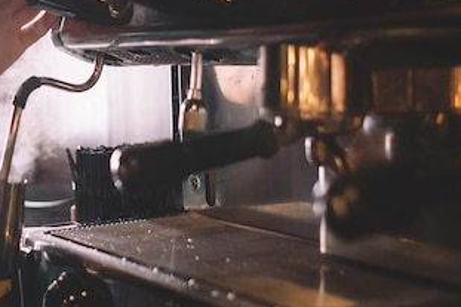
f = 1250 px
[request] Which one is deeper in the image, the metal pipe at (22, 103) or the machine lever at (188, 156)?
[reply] The metal pipe.
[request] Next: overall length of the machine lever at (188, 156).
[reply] ~0.119 m.
